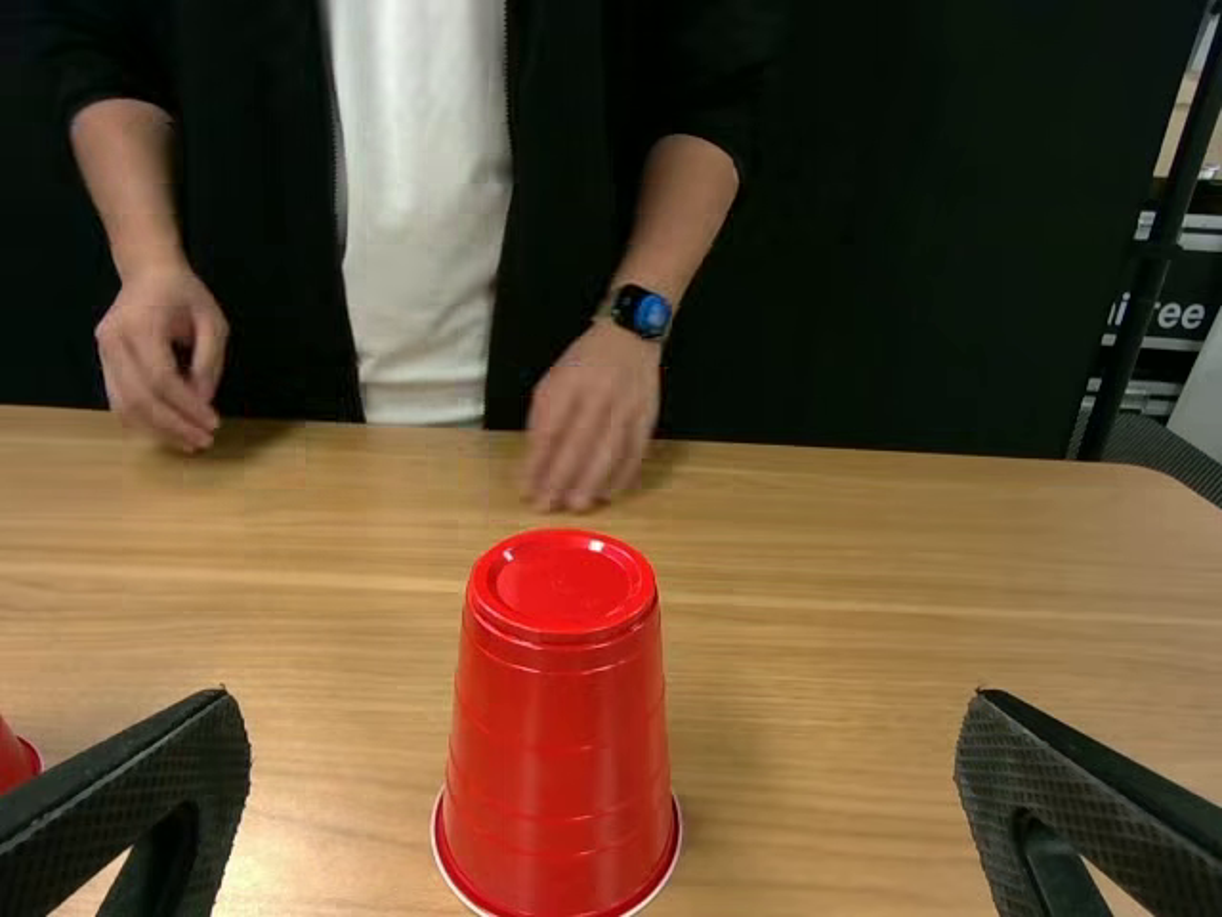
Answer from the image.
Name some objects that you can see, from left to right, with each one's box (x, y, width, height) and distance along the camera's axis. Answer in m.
1. red plastic cup: [432, 529, 250, 388]; 0.234 m
2. black smartwatch: [596, 285, 78, 57]; 0.549 m
3. black metal stand: [1079, 34, 143, 426]; 0.914 m

